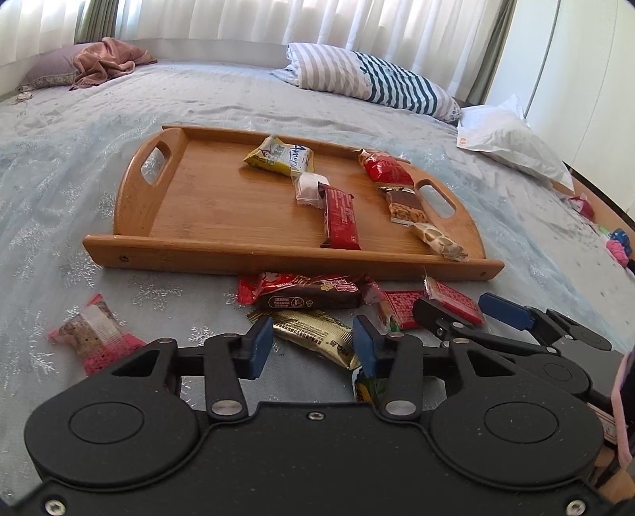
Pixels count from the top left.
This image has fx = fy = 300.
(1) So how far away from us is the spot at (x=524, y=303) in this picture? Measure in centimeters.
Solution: 26.5 cm
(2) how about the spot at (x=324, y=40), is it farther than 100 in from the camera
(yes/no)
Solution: no
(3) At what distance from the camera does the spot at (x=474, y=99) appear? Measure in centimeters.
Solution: 160.0 cm
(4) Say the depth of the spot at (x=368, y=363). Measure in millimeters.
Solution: 99 mm
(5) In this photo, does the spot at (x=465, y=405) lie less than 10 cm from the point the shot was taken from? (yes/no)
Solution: yes
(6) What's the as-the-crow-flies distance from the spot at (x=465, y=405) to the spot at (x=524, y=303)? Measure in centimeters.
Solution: 28.7 cm
